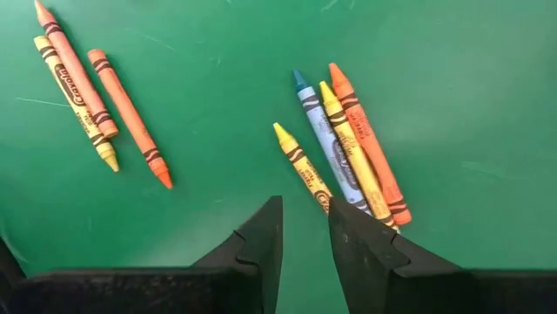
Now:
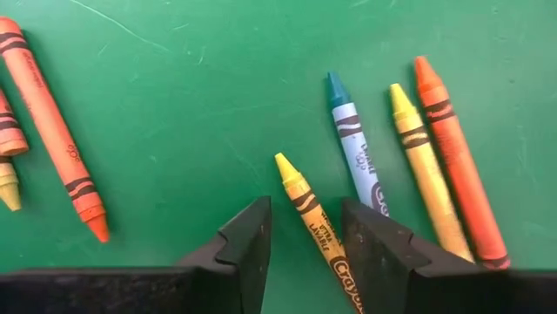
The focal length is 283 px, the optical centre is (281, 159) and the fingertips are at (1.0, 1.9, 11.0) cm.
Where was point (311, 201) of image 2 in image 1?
[298, 153]
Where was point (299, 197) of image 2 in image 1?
[290, 151]
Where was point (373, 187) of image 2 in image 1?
[333, 143]
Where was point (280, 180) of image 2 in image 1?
[278, 140]
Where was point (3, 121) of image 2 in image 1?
[103, 116]
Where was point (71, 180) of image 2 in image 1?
[146, 151]
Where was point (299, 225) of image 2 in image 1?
[292, 170]
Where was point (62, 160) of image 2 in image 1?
[139, 138]
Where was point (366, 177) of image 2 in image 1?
[327, 136]
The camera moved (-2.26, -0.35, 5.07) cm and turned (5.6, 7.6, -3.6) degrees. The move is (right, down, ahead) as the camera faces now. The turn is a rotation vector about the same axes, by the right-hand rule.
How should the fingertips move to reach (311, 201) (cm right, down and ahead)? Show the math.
Same point in image 1: (298, 153)
Lens distortion: small
Without the rotation = (298, 153) rotated by (-5.6, -7.6, 3.6) degrees = (260, 181)
Shift in x = 260 − 311 = -51 px
Pixels from centre = 260 − 281 = -21 px
Depth = (focal length × move right − pixels from centre × move ahead) / shift = (283 × (-2.26) − (-21) × 5.07) / (-51) = (-639.58 − (-106.47)) / (-51) = -533.11 / (-51) = 10.5 cm
Right of the camera = (x − centre x) × depth / focal length = (311 − 281) × 10.5 / 283 = 1.1 cm
Down from the camera = (y − centre y) × depth / focal length = (201 − 159) × 10.5 / 283 = 1.6 cm
From the fingertips = (right, down, depth) − fingertips = (1.1, 1.6, 10.5) − (1.0, 1.9, 11.0) = (0.1, -0.3, -0.5) cm
Between the fingers? yes
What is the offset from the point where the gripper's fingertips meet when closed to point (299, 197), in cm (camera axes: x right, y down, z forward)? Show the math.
Same point in image 1: (290, 151)
Lens distortion: small
Without the rotation = (290, 151) rotated by (-5.6, -7.6, 3.6) degrees = (252, 178)
Shift in x = 252 − 299 = -47 px
Pixels from centre = 252 − 281 = -29 px
Depth = (focal length × move right − pixels from centre × move ahead) / shift = (283 × (-2.26) − (-29) × 5.07) / (-47) = (-639.58 − (-147.03)) / (-47) = -492.55 / (-47) = 10.5 cm
Right of the camera = (x − centre x) × depth / focal length = (299 − 281) × 10.5 / 283 = 0.7 cm
Down from the camera = (y − centre y) × depth / focal length = (197 − 159) × 10.5 / 283 = 1.4 cm
From the fingertips = (right, down, depth) − fingertips = (0.7, 1.4, 10.5) − (1.0, 1.9, 11.0) = (-0.3, -0.5, -0.5) cm
Between the fingers? yes
